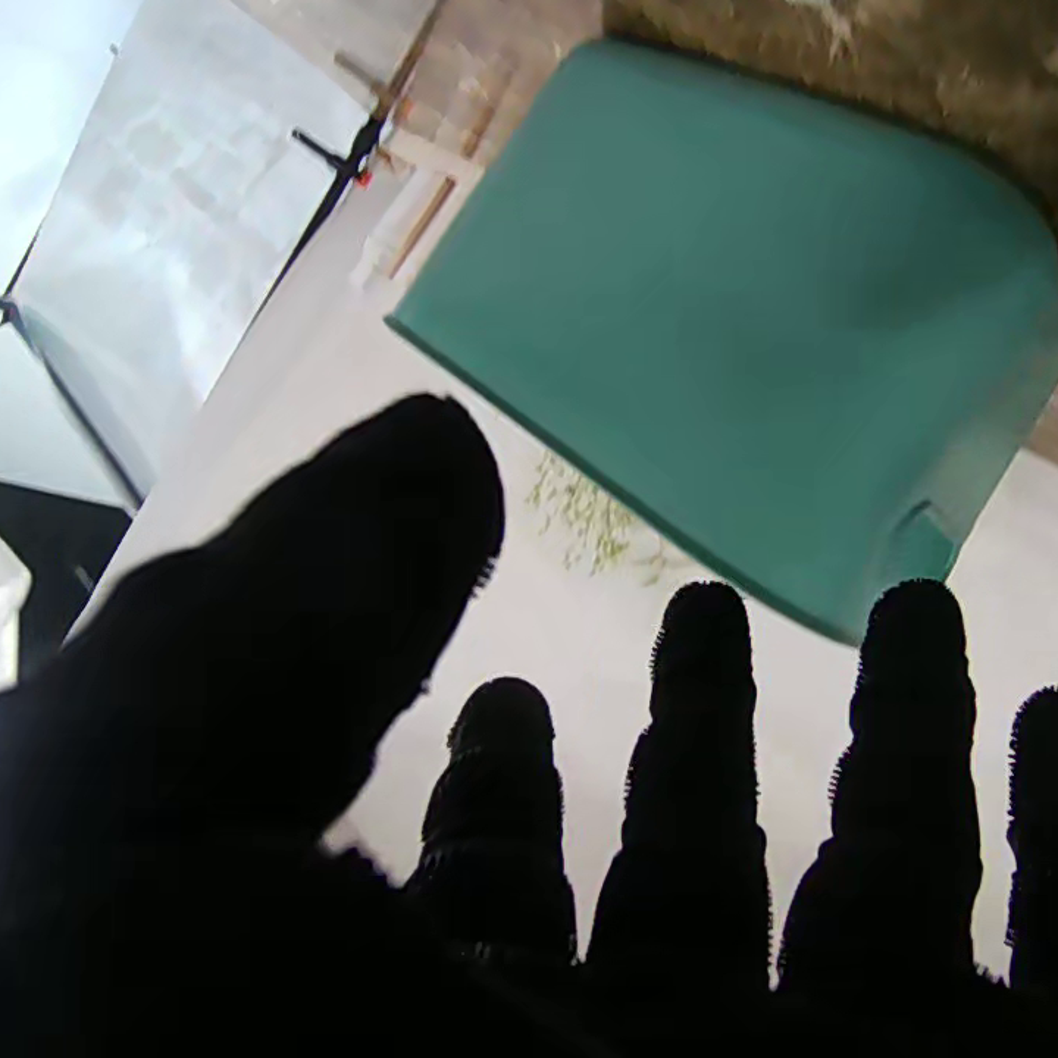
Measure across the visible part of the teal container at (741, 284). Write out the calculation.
True size ≈ 14.0 cm
Edges: (628, 504), (884, 122)
Apparent size = √((884 - 628)² + (504 - 122)²) = 460 px
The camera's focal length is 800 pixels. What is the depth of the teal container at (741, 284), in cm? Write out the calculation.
Depth = focal length · true size / apparent size = 800 · 14.0 / 460 = 24.3 cm
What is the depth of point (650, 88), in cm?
28.9
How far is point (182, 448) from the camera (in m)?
1.116
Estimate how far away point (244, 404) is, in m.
1.074
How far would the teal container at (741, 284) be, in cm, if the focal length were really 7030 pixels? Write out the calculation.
Depth = focal length · true size / apparent size = 7030 · 14.0 / 460 = 214.0 cm
